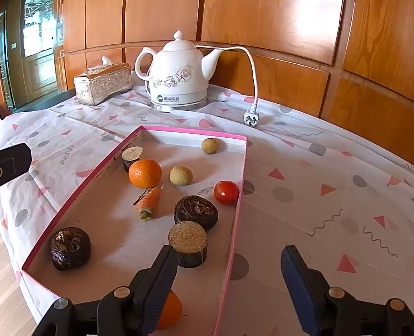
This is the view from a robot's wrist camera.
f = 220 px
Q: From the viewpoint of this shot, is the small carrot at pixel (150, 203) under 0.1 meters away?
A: No.
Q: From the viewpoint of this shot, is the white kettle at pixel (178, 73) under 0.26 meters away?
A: No.
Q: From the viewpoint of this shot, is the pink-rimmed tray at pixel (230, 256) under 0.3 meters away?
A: Yes.
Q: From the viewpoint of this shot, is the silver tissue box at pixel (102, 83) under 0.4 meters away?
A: No.
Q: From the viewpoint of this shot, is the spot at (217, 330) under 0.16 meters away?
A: Yes.
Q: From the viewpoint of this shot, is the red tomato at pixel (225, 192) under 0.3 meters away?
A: Yes.
